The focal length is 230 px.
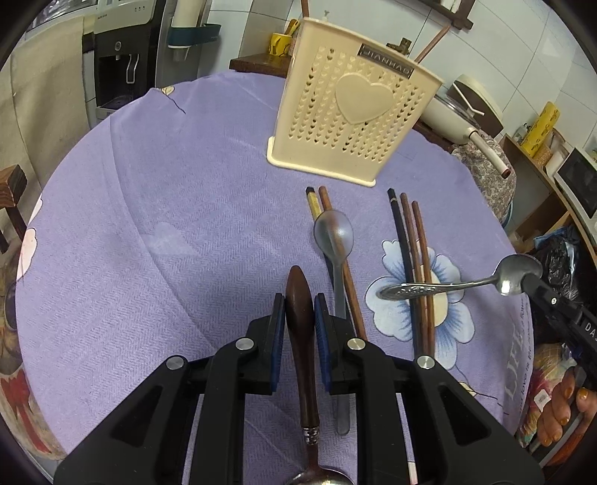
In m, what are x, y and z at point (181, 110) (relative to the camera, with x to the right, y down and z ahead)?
(-0.162, -0.181, 0.252)

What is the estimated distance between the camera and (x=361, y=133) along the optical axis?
0.203 metres

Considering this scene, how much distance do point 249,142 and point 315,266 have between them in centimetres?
16.5

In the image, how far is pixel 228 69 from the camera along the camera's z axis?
2.045 ft

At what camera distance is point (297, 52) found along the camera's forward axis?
139mm

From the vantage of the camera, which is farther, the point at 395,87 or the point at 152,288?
the point at 395,87

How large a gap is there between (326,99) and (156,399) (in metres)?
0.224

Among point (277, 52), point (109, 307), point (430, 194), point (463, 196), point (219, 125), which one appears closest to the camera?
point (109, 307)

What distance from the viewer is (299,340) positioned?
111 mm

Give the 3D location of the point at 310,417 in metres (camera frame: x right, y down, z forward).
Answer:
(0.006, 0.089, 0.091)

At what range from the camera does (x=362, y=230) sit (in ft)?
0.689

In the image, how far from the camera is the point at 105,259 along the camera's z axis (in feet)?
0.399

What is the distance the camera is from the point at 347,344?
77 mm

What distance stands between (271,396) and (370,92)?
9.41 inches

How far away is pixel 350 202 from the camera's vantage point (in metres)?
0.229

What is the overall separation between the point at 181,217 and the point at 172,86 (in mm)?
323

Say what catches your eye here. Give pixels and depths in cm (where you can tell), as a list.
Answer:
- steel spoon (463, 285)
- lilac cloth (149, 209): 15.7 cm

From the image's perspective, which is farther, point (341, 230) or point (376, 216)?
point (376, 216)
